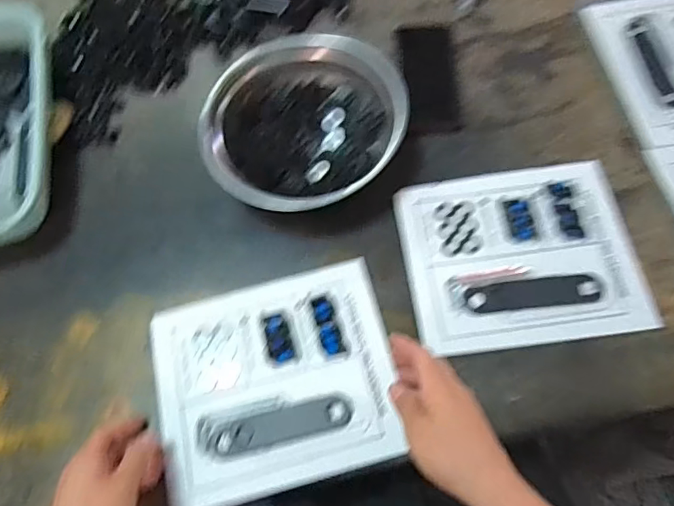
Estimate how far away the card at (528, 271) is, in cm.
52.3
